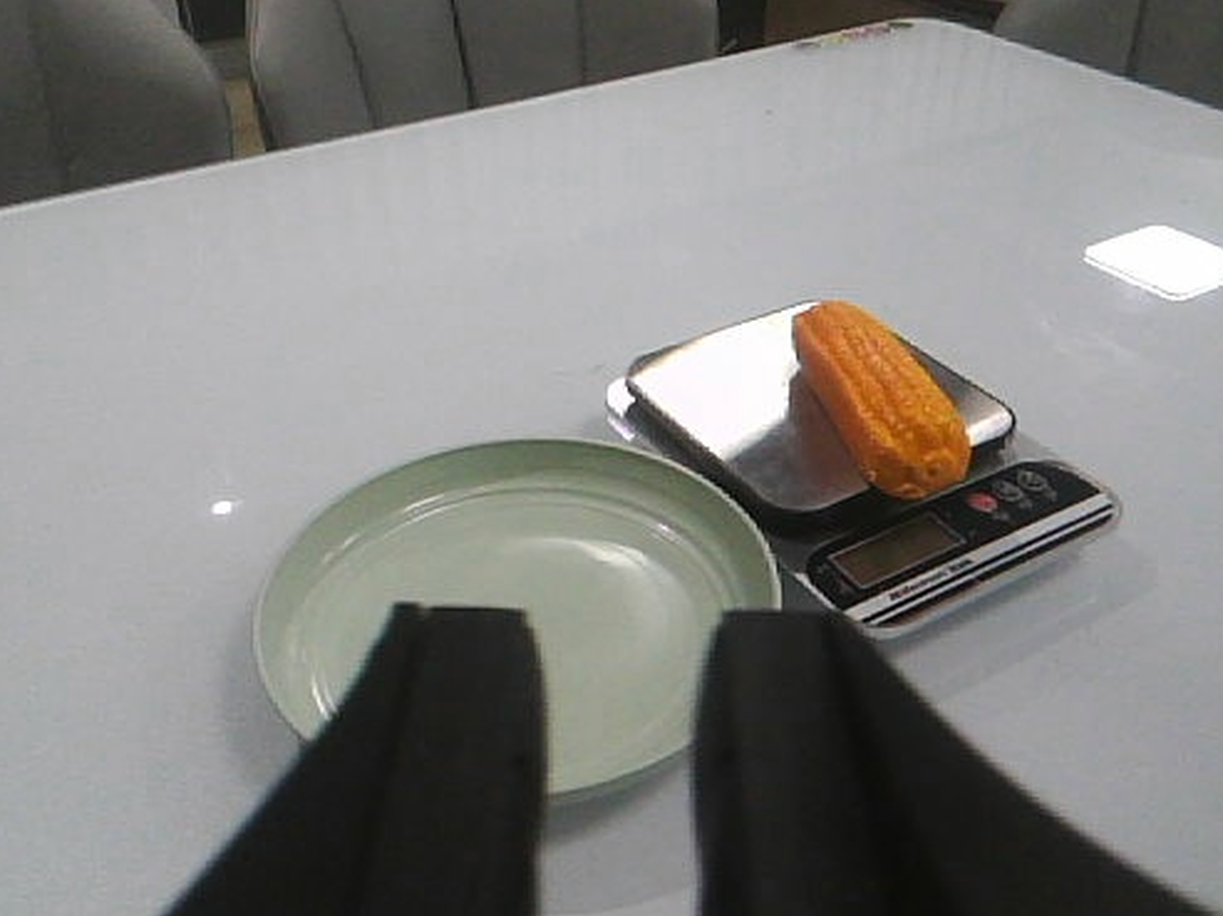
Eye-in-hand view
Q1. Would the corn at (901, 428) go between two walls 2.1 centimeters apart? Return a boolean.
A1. false

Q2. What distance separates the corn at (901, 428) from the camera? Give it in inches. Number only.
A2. 18

